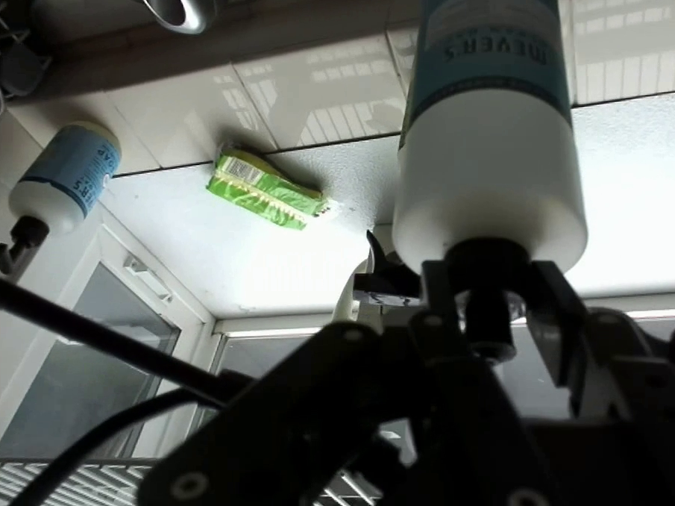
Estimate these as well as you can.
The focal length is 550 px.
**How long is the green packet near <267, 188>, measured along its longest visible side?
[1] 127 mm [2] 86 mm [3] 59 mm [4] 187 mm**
[1]

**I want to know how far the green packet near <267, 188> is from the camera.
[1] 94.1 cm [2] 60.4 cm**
[2]

